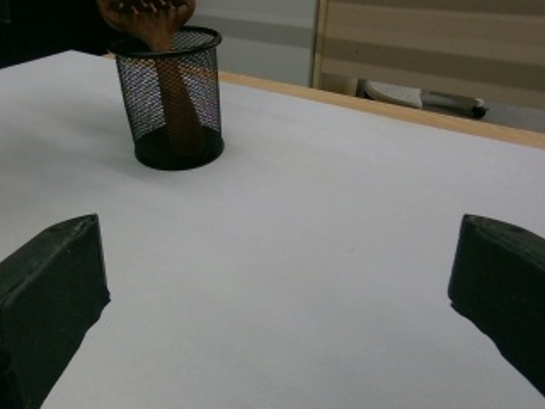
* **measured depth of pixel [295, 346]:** 182mm
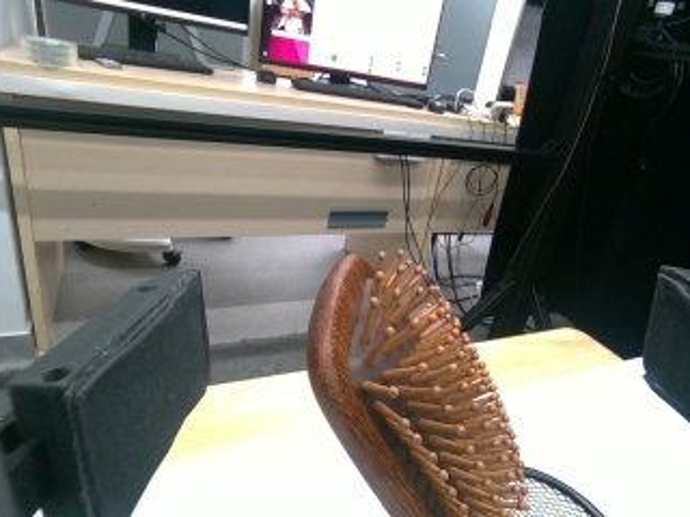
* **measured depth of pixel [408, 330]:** 140mm
